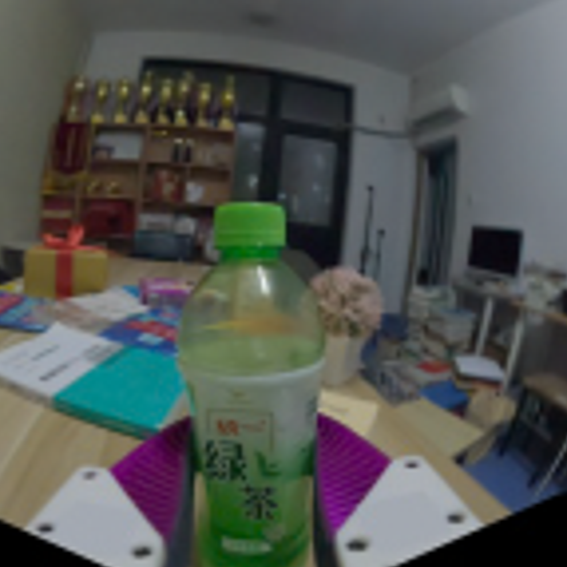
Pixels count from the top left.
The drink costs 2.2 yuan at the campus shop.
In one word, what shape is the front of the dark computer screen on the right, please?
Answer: Rectangular
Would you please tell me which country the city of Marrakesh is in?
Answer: Morocco
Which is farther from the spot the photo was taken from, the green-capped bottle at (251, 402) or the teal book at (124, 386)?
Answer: the teal book
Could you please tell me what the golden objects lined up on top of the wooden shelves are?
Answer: They are trophies.
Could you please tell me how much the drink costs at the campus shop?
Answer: The drink costs 2.2 yuan.
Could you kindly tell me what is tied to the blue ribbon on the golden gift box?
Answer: The ribbon is red, not blue.
